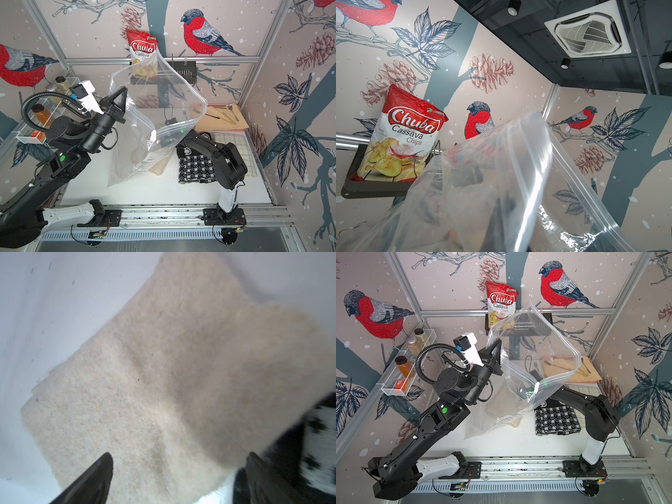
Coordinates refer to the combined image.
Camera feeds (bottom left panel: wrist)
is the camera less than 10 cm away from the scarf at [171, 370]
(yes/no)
no

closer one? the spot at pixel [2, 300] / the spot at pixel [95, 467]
the spot at pixel [95, 467]

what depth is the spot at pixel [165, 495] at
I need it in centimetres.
14.5 cm

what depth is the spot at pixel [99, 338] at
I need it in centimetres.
19.9 cm

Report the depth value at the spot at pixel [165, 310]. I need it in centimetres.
17.3 cm

